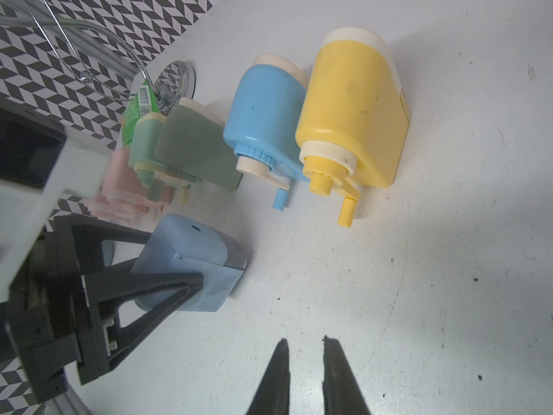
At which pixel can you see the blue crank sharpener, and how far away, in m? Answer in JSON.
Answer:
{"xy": [264, 111], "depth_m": 0.166}

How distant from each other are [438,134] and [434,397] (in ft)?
0.527

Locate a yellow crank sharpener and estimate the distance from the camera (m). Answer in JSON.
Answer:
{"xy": [350, 108], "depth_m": 0.126}

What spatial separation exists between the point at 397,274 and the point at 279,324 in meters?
0.109

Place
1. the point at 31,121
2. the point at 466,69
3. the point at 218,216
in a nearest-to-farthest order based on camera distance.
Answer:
the point at 31,121
the point at 466,69
the point at 218,216

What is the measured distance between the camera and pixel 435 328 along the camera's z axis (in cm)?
14.1

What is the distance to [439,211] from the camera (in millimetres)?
153

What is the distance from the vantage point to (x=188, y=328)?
27.9 centimetres

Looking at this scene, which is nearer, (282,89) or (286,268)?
(282,89)

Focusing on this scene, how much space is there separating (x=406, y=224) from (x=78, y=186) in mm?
212

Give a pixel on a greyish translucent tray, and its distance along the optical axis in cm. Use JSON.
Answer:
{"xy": [234, 260], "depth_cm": 22.7}

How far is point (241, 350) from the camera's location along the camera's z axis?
225 mm

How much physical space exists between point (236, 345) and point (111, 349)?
10.7 cm

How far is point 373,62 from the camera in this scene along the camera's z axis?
0.128 meters

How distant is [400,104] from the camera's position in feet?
0.513

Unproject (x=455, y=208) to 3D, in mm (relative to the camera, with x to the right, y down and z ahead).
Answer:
(118, 0, 148)

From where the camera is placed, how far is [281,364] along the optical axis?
0.076 m

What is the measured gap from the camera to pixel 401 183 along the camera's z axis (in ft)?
0.562

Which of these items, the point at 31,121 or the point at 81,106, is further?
the point at 81,106

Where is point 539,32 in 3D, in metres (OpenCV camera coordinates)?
(0.168, -0.105, 0.143)
